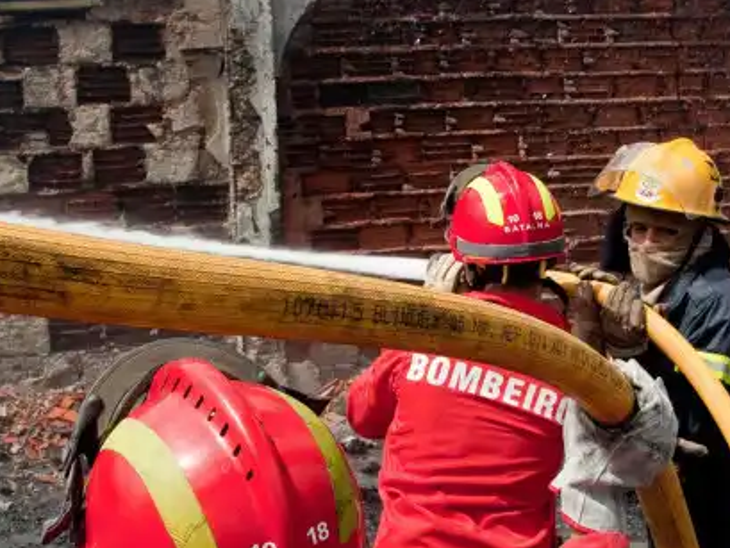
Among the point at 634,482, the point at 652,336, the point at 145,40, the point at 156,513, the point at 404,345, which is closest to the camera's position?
the point at 156,513

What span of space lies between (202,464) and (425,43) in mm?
7138

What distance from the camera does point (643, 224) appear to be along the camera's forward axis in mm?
3649

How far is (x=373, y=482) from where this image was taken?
6.90 meters

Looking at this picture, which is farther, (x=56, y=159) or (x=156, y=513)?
(x=56, y=159)

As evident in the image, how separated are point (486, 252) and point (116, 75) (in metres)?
4.88

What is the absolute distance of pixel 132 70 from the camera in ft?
25.8

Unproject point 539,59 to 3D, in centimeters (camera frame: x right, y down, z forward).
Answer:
(116, -143, 874)

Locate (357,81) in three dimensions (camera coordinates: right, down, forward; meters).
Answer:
(-0.05, -1.22, 8.28)

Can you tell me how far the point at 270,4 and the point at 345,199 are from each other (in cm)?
132

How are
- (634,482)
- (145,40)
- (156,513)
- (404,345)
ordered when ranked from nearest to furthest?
1. (156,513)
2. (404,345)
3. (634,482)
4. (145,40)

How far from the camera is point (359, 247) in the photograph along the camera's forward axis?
8.37 metres

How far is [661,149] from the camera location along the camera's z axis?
358 cm

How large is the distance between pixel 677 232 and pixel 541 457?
30.9 inches

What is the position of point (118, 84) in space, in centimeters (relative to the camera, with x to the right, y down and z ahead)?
(-150, -115, 788)

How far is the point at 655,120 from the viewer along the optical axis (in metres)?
9.09

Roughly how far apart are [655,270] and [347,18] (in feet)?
16.2

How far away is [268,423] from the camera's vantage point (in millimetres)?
1578

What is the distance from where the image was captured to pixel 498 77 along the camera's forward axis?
28.3 ft

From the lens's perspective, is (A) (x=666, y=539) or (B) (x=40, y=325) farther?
(B) (x=40, y=325)

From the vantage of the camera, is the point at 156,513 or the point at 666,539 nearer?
the point at 156,513

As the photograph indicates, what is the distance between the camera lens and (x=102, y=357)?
26.0ft

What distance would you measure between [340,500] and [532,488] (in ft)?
5.64
